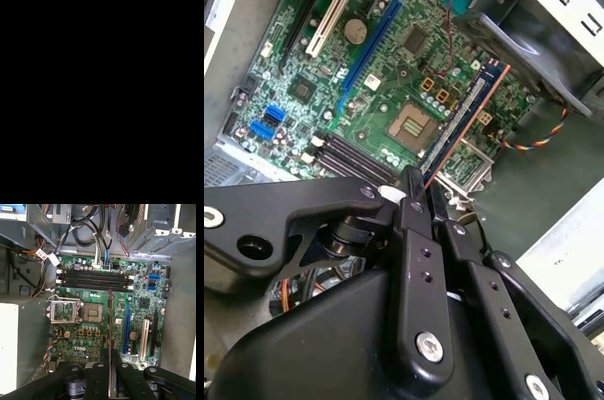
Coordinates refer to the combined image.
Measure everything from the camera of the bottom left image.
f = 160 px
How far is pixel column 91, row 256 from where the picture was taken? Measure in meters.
around 0.352 m
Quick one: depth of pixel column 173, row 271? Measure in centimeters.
around 33.8 cm
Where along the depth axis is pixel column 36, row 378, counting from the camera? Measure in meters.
around 0.298 m
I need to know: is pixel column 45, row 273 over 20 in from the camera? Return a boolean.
false
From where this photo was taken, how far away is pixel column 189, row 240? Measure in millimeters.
around 230 mm
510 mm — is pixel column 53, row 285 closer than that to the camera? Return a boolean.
true
